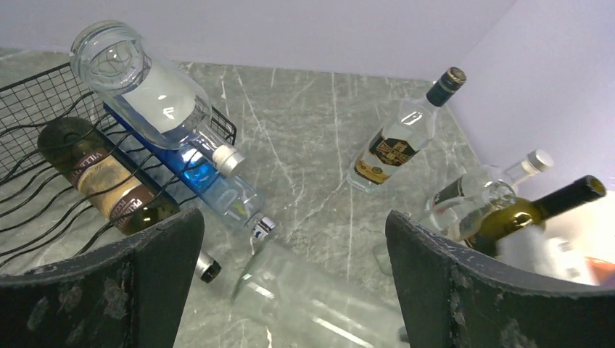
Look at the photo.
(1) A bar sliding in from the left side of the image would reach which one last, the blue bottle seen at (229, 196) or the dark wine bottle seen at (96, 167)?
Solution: the blue bottle
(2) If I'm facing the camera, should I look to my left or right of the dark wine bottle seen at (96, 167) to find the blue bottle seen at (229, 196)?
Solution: left
